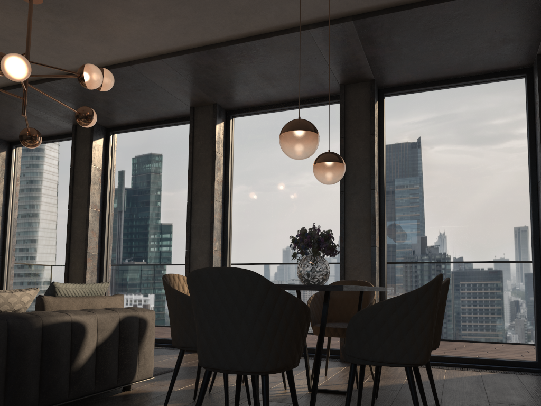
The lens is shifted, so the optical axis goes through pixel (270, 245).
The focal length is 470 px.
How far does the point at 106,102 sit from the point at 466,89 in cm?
418

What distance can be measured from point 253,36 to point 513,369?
3.96 metres

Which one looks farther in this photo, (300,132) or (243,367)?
(300,132)

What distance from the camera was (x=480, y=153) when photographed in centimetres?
483

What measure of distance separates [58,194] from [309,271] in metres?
5.35

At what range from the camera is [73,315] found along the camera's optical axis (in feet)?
9.17

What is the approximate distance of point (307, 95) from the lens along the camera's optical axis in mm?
5474

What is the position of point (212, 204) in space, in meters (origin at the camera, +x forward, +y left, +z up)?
(5.61, 0.70, 0.50)

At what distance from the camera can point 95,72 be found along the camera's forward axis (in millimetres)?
3583

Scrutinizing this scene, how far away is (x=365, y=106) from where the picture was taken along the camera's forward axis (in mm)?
5056

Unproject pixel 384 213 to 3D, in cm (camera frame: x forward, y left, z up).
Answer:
(510, -125, 36)

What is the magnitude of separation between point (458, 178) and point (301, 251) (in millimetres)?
2708

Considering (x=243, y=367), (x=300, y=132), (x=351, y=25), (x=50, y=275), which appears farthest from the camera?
(x=50, y=275)

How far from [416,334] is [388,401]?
1.13 metres

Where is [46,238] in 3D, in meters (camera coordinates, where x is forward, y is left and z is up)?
(6.95, 3.33, 0.11)

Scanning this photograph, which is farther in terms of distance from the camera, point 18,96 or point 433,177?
point 433,177

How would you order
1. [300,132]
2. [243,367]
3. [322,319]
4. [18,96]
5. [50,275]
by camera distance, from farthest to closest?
[50,275] → [18,96] → [300,132] → [322,319] → [243,367]

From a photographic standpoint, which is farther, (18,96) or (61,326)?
(18,96)

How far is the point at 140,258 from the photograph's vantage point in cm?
629

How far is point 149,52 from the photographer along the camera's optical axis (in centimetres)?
461

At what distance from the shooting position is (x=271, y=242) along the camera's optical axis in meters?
5.60

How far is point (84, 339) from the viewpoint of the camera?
9.26 ft

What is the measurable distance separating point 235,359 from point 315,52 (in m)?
3.47
